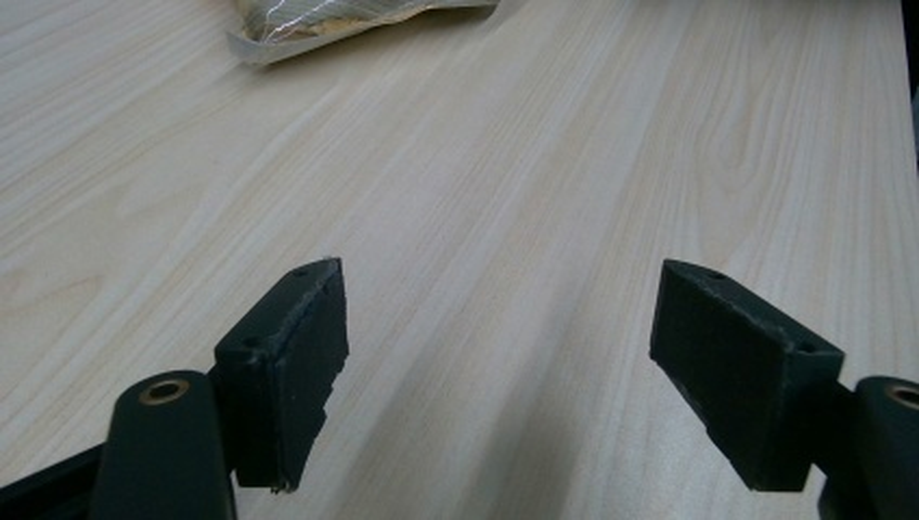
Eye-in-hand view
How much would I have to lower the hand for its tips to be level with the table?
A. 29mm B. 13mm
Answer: A.
